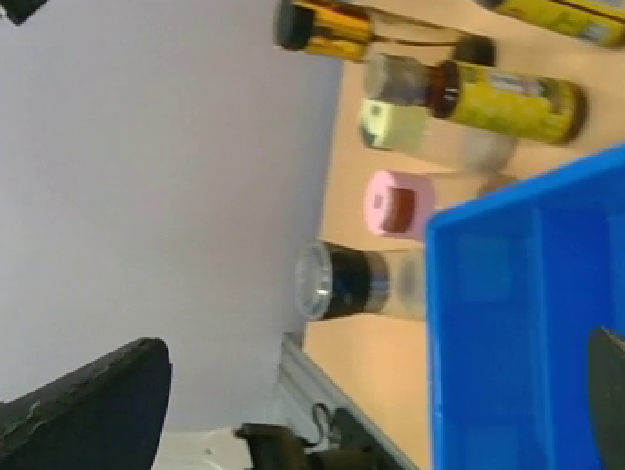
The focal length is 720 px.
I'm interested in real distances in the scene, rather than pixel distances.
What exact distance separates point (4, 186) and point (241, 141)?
25.6 cm

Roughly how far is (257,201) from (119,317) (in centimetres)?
21.2

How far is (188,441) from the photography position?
608 millimetres

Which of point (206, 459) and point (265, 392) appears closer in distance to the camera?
point (206, 459)

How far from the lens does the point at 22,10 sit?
314 mm

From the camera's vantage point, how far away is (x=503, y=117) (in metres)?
0.44

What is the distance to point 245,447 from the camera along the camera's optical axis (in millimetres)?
626

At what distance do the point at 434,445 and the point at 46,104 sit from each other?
0.56 metres

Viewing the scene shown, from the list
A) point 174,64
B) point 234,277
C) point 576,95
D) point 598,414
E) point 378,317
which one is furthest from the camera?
point 234,277

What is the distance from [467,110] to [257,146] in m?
0.48

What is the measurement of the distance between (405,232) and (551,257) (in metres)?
0.11

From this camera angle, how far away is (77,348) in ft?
2.84

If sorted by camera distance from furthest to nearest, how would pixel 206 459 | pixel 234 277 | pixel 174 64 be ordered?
pixel 234 277 > pixel 174 64 > pixel 206 459

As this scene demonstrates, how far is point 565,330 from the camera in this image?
404 millimetres

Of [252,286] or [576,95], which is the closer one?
[576,95]

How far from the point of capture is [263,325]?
3.081 ft

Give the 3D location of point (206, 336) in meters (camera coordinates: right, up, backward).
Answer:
(-0.130, -0.126, -0.917)

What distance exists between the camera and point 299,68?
2.849 ft

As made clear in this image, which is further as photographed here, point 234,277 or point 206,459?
point 234,277

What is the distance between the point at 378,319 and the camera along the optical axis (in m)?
0.71

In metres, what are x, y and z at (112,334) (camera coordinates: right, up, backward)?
(-0.233, -0.117, -0.876)

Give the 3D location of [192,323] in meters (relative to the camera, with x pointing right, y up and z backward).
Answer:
(-0.146, -0.109, -0.906)

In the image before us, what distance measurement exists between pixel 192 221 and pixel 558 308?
55.0cm
